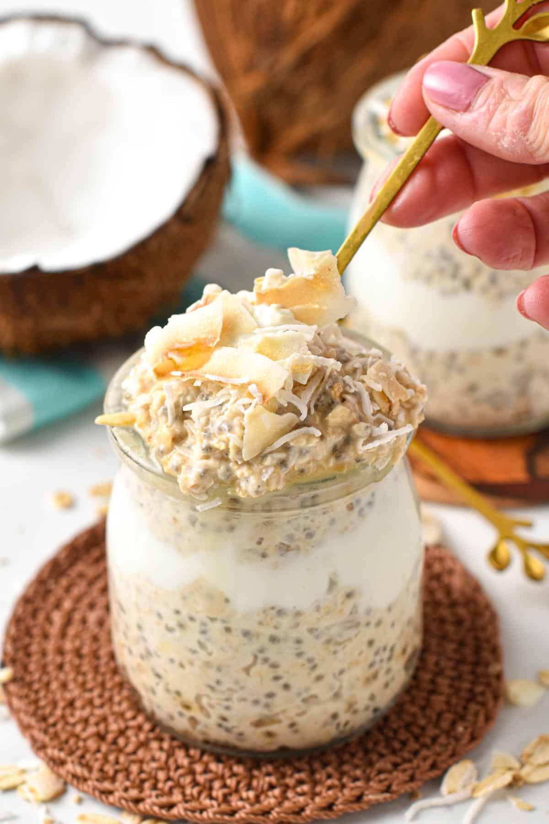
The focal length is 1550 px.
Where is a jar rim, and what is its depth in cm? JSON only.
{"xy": [277, 498], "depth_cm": 34.2}
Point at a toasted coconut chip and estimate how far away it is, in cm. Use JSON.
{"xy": [307, 288], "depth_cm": 35.8}
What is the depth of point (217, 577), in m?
0.357
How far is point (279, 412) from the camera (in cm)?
34.4
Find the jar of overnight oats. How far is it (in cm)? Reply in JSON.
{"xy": [266, 547], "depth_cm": 35.2}
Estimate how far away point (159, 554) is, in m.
0.364
